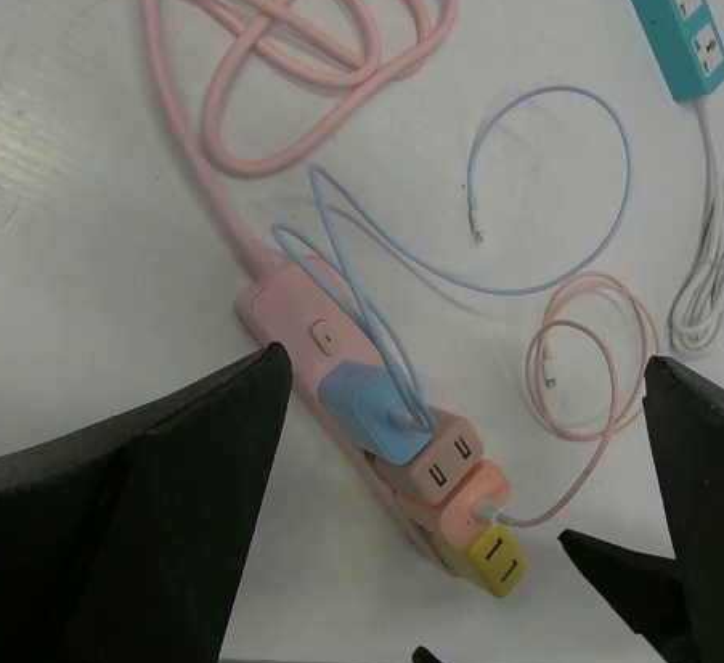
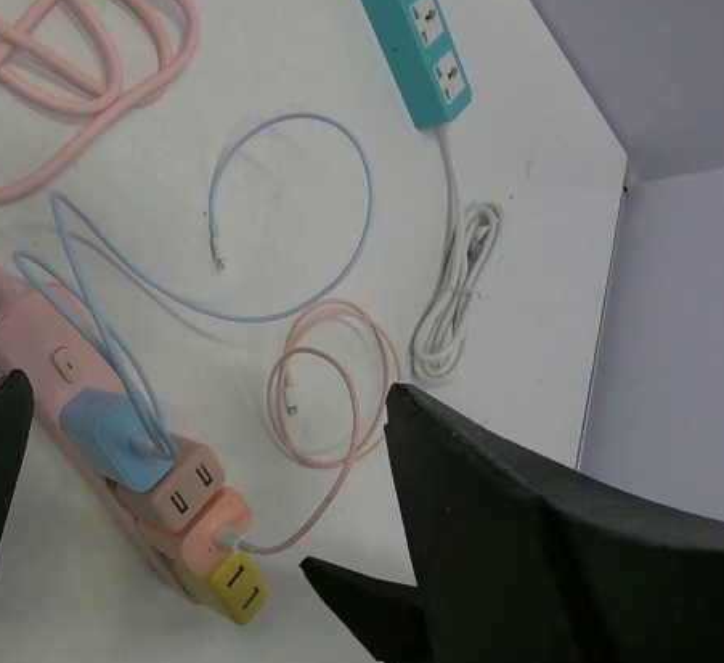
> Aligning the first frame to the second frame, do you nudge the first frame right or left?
left
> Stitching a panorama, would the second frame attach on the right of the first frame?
yes
